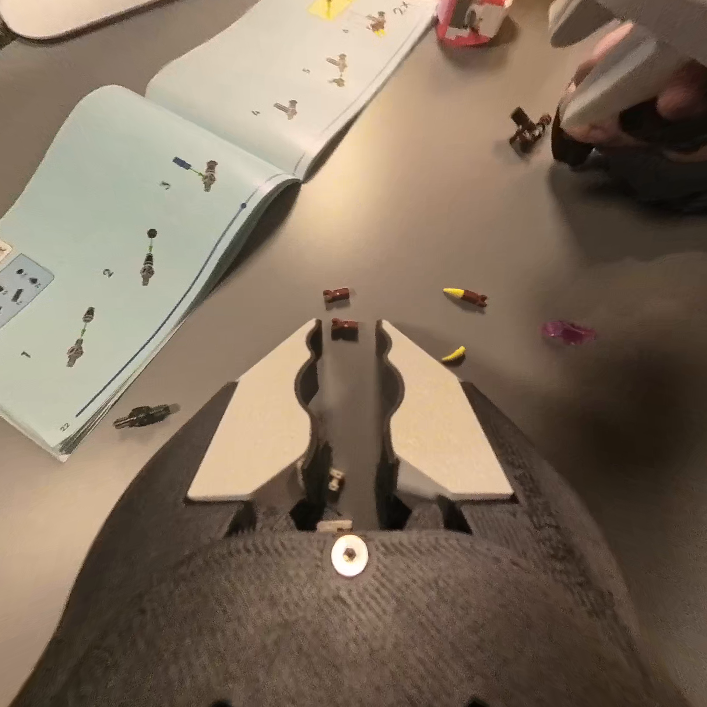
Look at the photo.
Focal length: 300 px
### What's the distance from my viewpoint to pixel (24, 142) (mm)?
Roughly 188 millimeters

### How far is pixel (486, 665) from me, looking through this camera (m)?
Roughly 0.039 meters

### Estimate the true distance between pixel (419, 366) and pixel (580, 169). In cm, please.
Roughly 20.0 centimeters

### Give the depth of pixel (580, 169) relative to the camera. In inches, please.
Roughly 7.7 inches

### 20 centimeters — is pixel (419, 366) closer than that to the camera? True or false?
True

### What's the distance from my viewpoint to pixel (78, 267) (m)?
Roughly 0.163 meters

